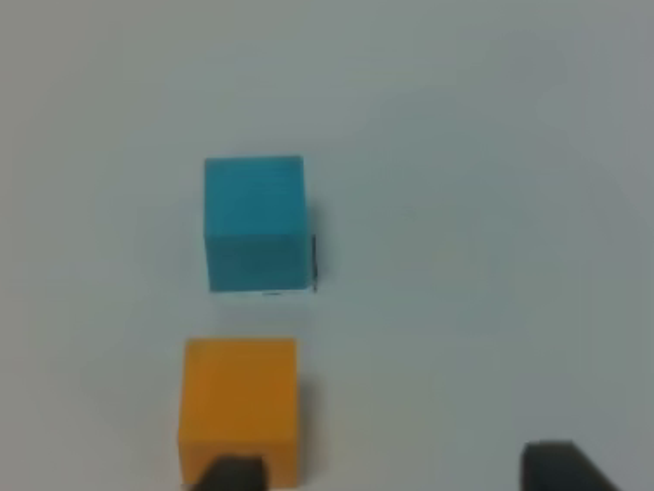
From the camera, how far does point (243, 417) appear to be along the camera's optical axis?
353 mm

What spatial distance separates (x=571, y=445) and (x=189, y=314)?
0.157m

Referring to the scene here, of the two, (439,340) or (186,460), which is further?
(439,340)

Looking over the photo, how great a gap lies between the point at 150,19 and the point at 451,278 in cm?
21.9

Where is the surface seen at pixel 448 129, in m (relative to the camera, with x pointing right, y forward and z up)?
(0.058, 0.495, 0.055)

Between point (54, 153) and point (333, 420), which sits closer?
point (333, 420)

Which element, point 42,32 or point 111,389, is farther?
point 42,32

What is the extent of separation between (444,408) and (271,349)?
0.075 metres

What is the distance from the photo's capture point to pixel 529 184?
47.3 cm

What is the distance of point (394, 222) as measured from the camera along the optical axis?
1.501 feet

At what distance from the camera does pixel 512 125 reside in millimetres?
497

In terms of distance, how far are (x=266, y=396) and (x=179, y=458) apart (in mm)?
36

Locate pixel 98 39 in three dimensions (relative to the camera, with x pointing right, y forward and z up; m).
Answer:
(-0.115, 0.530, 0.104)

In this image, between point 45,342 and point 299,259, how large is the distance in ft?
0.342

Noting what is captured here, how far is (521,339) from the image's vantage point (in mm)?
419

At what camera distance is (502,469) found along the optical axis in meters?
0.382

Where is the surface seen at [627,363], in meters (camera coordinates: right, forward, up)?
(0.118, 0.412, -0.046)

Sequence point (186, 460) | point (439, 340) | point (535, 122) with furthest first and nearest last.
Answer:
point (535, 122) → point (439, 340) → point (186, 460)

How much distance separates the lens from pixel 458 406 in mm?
398

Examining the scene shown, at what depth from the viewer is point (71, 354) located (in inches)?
16.12

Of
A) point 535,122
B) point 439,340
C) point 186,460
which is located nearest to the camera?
point 186,460

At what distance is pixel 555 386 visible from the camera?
1.328 feet

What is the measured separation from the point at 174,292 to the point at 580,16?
0.882 ft
